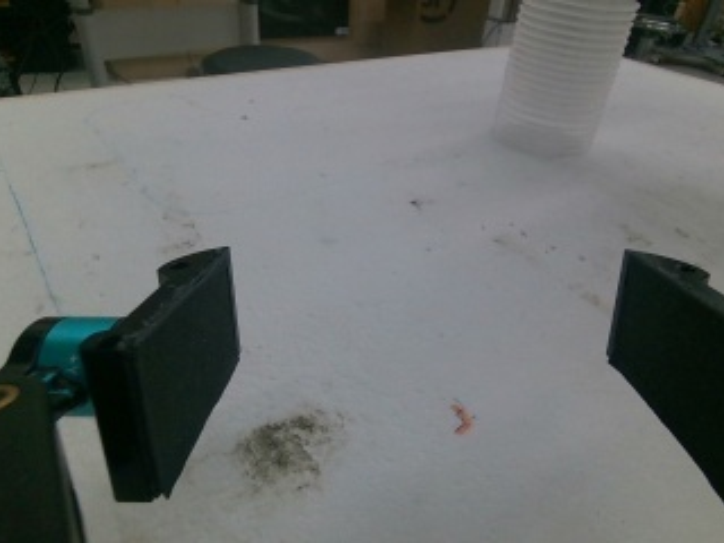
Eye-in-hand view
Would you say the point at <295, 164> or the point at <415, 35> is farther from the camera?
The point at <415, 35>
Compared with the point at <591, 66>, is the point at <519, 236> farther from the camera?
No
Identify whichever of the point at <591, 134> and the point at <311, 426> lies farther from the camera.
The point at <591, 134>
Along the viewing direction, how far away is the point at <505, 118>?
Around 0.336 metres
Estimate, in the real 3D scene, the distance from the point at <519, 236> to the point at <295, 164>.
Around 0.137 metres
